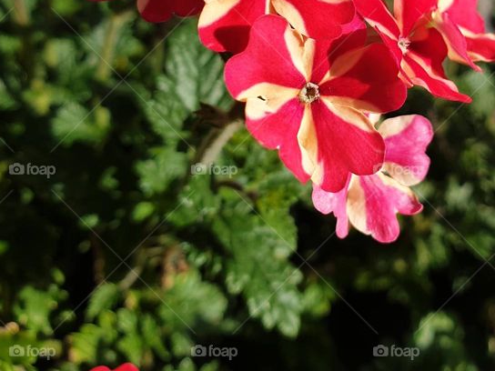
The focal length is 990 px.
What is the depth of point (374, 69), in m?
0.118
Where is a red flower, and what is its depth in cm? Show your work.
Location: (315, 98)
Edges: (247, 44), (384, 153)
Apparent size = √((384 - 247)² + (153 - 44)²) = 175 px
True size ≈ 2.1 cm
Distance from the camera = focal length · true size / apparent size = 990 · 2.1 / 175 = 11.9 cm
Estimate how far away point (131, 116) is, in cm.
17.8
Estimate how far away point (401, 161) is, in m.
0.130
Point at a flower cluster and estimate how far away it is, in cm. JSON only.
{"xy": [309, 4], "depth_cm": 11.9}
